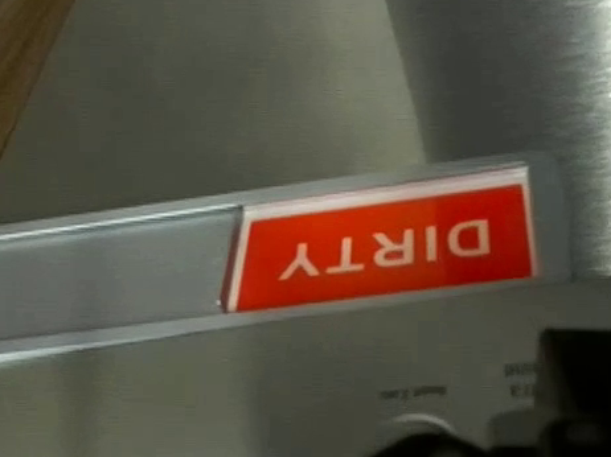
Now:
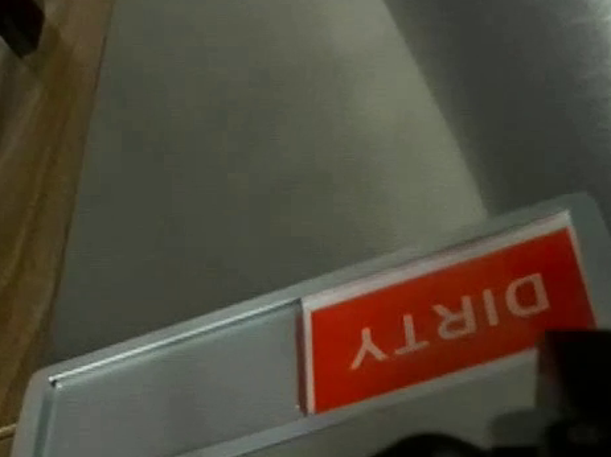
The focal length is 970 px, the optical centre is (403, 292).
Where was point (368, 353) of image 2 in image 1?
[300, 266]
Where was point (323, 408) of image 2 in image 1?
[244, 308]
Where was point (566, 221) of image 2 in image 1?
[522, 177]
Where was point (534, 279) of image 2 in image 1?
[480, 225]
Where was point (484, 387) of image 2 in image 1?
[413, 315]
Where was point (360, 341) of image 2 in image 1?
[294, 254]
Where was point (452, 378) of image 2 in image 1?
[380, 299]
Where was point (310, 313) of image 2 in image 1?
[249, 222]
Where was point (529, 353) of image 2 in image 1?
[463, 289]
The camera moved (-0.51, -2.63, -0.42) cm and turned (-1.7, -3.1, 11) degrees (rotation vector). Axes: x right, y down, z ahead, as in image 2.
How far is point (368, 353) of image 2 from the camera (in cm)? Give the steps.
Match in image 1: (300, 266)
Lens distortion: small
Corrected for the turn = (300, 266) rotated by (1.7, 3.1, -11) degrees = (347, 253)
Shift in y = 253 - 353 = -100 px
Pixels from centre = 253 - 292 = -39 px
Depth = (focal length * move down - pixels from centre * move ahead) / shift = (970 * (-2.63) - (-39) * (-0.42)) / (-100) = (-2551.1 - 16.38) / (-100) = -2567.48 / (-100) = 25.7 cm
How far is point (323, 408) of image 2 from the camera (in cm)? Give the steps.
Match in image 1: (244, 308)
Lens distortion: small
Corrected for the turn = (244, 308) rotated by (1.7, 3.1, -11) degrees = (300, 304)
Shift in y = 304 - 408 = -104 px
Pixels from centre = 304 - 292 = 12 px
Depth = (focal length * move down - pixels from centre * move ahead) / shift = (970 * (-2.63) - 12 * (-0.42)) / (-104) = (-2551.1 - (-5.04)) / (-104) = -2546.06 / (-104) = 24.5 cm
